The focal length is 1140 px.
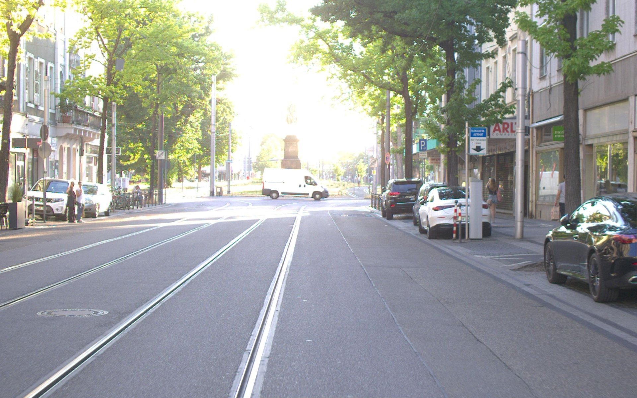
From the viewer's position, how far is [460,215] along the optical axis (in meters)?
32.2

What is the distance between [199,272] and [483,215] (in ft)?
45.2

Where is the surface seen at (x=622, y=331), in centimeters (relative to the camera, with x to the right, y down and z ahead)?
(336, 148, 1246)

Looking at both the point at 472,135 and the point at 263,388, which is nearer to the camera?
the point at 263,388

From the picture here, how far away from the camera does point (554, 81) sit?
141 feet

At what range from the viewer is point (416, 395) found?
8174mm

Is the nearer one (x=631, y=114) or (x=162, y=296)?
(x=162, y=296)

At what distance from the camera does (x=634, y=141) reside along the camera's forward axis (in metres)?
32.3

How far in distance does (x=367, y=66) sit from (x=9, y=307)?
42768 mm

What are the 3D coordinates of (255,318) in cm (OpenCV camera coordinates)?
(-67, 137, 1260)

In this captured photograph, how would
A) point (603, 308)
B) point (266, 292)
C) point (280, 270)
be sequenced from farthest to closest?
point (280, 270) → point (266, 292) → point (603, 308)

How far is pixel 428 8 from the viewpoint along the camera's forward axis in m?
39.3

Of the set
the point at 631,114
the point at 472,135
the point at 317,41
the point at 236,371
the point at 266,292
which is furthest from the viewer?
the point at 317,41

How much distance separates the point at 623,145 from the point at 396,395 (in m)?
27.1

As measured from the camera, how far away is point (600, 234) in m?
15.9

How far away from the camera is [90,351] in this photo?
10088 mm

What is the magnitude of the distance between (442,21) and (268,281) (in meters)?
20.3

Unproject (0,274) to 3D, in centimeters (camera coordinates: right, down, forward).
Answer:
(-493, 123, 1774)

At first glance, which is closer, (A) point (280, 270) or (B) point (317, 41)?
(A) point (280, 270)

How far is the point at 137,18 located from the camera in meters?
53.0

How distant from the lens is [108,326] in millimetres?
11725

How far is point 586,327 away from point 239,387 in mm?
5524

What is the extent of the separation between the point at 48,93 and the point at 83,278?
4323 centimetres
